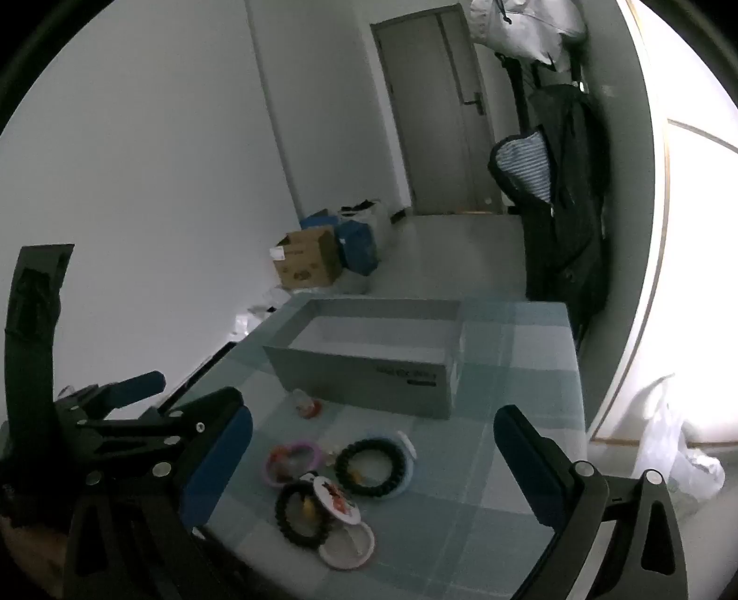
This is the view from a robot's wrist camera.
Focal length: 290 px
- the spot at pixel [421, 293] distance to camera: 130.3 cm
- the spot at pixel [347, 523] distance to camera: 15.1 cm
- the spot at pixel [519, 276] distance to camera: 126.1 cm
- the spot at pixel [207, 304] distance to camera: 104.8 cm
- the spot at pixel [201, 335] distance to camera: 102.8 cm
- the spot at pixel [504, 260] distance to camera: 143.8 cm
